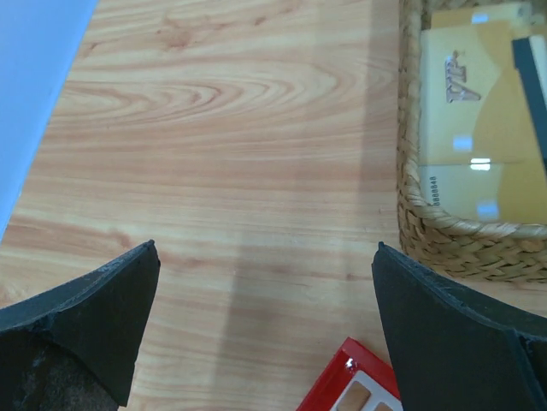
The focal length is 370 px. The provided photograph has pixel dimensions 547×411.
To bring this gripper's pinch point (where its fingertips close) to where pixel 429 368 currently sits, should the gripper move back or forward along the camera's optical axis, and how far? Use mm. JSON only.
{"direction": "back", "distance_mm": 51}

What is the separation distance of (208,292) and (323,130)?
0.120 m

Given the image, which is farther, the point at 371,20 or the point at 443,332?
the point at 371,20

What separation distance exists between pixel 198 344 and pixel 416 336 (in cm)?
13.4

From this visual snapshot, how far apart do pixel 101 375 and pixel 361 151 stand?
0.174 metres

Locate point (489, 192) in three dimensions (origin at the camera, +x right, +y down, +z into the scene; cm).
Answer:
(10.0, -0.6, 17.1)

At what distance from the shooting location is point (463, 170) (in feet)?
0.582

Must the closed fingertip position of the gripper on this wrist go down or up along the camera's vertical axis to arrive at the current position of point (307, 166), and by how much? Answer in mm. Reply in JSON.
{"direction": "up", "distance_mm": 42}

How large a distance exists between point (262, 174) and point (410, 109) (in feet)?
0.345

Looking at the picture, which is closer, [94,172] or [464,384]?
[464,384]

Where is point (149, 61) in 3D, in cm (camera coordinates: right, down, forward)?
(-10.3, -11.9, 30.4)

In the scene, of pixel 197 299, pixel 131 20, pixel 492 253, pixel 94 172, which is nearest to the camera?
pixel 492 253

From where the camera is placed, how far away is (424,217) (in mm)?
133

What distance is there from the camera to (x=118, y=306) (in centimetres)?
10.7

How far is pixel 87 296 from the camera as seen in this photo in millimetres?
90

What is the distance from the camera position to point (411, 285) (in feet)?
0.363

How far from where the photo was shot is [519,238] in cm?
12.4

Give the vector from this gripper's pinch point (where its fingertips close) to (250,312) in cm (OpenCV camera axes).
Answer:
(-1.0, 4.0, 5.3)

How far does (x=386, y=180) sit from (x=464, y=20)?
0.114m

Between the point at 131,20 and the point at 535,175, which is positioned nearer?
the point at 535,175

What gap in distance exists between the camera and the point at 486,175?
0.174 m

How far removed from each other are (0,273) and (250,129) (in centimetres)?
21.3

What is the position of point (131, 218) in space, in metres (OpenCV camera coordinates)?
(-0.097, 0.009, 0.250)

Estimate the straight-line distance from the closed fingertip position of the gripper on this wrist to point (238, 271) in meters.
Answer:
0.069

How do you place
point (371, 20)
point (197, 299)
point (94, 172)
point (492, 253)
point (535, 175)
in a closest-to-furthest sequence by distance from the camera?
point (492, 253) → point (535, 175) → point (197, 299) → point (371, 20) → point (94, 172)

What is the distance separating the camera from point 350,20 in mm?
257

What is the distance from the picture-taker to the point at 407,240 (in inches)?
6.60
